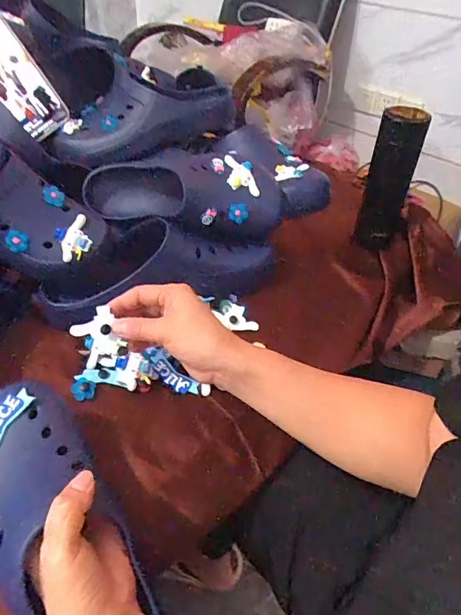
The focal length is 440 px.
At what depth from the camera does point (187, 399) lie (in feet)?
1.575

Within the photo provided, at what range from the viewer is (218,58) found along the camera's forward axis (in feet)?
4.734

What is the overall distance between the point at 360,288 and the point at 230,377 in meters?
0.323

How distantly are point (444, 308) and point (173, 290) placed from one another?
0.433m

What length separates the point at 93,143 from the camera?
2.260 ft

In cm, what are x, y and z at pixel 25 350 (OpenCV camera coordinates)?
(-22.8, 4.7, 48.9)

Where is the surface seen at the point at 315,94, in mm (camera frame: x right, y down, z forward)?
(280, -705, 1452)

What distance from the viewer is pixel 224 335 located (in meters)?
0.412

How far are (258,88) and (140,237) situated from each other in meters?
1.017

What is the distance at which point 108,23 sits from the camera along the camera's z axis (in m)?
2.400

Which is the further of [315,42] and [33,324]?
[315,42]

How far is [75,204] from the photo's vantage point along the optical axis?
1.743 ft

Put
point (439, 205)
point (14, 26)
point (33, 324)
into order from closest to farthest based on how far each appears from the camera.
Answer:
point (33, 324) < point (14, 26) < point (439, 205)

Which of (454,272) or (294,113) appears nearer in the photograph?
(454,272)

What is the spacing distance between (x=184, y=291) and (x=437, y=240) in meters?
0.463

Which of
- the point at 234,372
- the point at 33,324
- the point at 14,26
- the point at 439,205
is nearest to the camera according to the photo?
the point at 234,372

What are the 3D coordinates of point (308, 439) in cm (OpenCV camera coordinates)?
(7.4, 12.5, 41.8)

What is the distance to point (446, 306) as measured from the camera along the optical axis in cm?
64.3

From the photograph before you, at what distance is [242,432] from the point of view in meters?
0.471

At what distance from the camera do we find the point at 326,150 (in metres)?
1.543

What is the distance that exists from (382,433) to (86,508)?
259 mm

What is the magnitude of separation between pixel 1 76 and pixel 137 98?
0.646 ft

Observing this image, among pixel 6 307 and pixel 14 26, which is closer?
pixel 6 307
